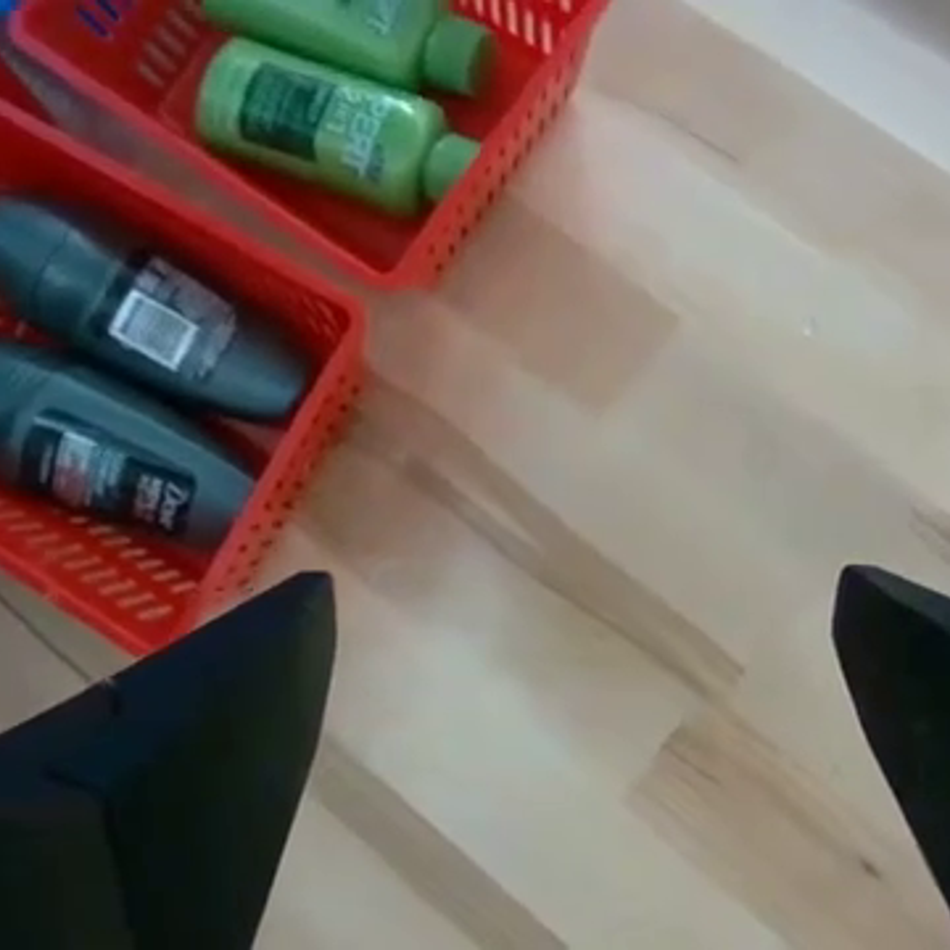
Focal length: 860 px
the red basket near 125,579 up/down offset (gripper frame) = down by 0.064 meters
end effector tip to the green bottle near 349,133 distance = 0.212 meters
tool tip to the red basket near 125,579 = 0.195 meters
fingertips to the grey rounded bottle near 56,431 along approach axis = 0.146 meters
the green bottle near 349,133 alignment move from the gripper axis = left by 0.065 meters, then up by 0.061 meters
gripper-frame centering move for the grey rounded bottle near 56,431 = left by 0.149 meters, then down by 0.022 meters
